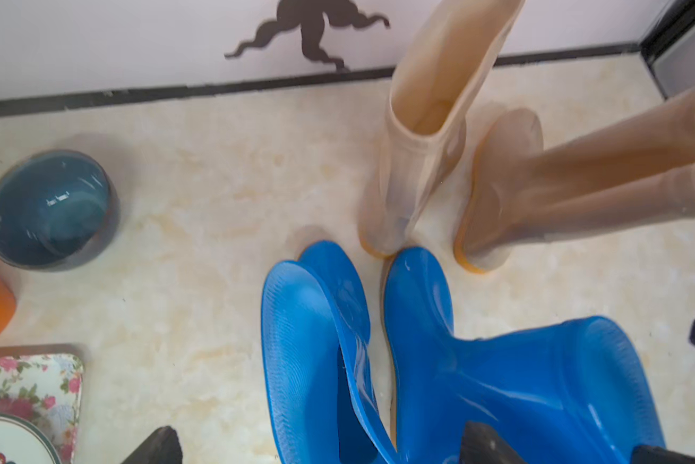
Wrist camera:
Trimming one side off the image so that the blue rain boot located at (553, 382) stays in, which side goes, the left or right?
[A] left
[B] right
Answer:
[A]
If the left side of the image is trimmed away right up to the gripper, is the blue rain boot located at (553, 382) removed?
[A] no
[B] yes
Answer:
[A]
